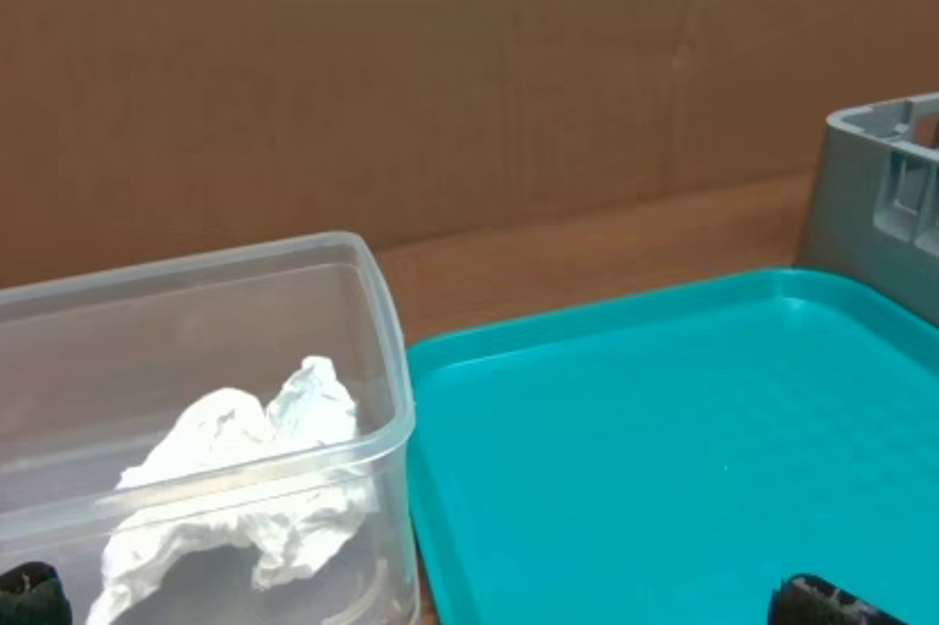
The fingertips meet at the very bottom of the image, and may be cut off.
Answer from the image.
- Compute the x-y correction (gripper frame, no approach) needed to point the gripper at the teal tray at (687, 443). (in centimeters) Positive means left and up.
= [-13.3, -13.3]
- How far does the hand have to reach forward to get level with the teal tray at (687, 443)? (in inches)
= 9.3
